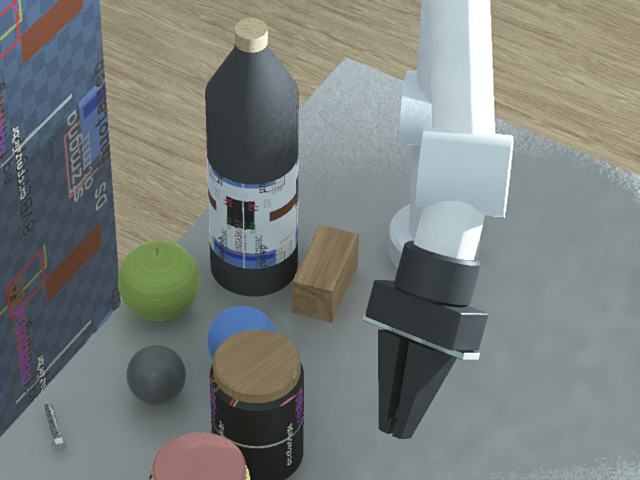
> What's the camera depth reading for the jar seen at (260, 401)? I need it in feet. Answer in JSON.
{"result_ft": 7.0}
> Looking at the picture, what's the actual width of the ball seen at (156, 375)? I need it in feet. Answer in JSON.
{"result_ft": 0.2}
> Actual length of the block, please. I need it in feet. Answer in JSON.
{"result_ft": 0.3}
